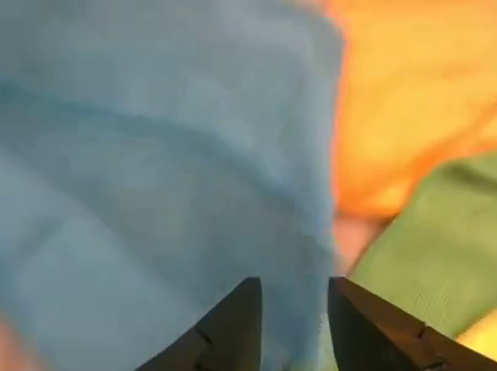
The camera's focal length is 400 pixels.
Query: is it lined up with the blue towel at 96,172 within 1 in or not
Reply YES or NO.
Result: NO.
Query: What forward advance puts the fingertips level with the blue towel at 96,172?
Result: About 3.2 in along the axis.
